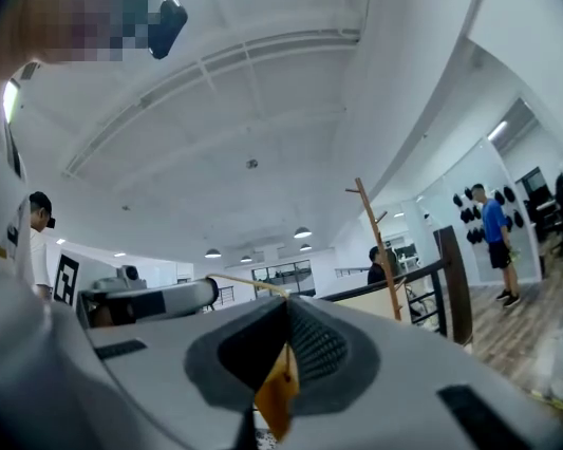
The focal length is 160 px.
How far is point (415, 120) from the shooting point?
0.95m

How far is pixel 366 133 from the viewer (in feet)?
6.12

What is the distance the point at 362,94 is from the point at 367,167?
1.06 meters

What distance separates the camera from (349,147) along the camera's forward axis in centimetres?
257.0

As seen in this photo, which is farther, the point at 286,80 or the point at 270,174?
the point at 270,174

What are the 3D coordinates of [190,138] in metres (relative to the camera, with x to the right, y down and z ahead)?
(-1.629, -1.497, 2.388)

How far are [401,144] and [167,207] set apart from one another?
5.40 metres

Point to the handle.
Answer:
[278, 394]

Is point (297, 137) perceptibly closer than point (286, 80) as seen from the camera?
No

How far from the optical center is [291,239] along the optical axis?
22.121 ft

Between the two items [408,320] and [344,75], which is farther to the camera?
[344,75]

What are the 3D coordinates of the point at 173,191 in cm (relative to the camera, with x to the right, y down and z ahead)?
(-271.8, -79.9, 354.6)

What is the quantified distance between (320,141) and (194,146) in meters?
2.44

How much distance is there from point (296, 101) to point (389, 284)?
105.00 inches

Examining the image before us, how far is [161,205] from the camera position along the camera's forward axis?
395.7 centimetres

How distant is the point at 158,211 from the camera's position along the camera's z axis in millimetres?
4131

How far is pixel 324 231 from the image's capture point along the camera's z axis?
6548mm

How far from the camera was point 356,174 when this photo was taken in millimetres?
2619
